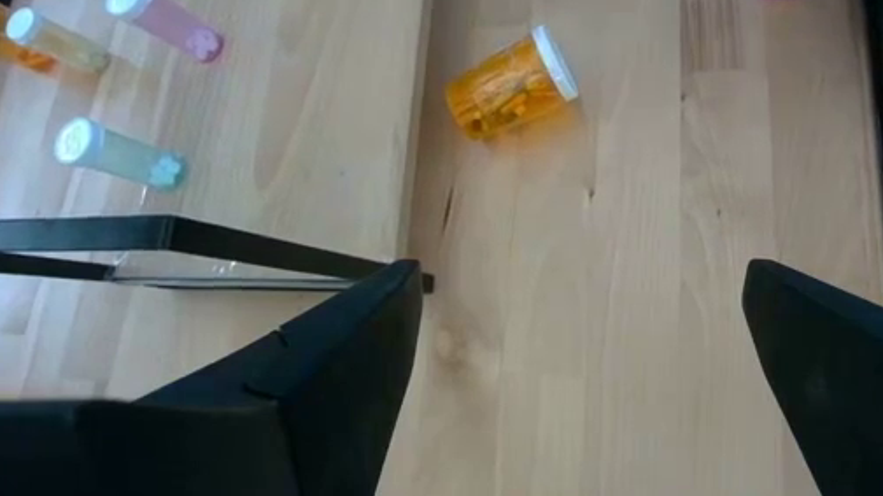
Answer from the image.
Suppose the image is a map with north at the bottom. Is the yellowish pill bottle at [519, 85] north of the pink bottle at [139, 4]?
yes

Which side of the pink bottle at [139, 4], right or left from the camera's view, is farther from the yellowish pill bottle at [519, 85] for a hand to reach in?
left

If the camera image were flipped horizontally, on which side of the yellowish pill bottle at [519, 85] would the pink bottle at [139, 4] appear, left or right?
right

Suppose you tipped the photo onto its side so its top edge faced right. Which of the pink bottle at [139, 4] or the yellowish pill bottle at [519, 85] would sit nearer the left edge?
the yellowish pill bottle

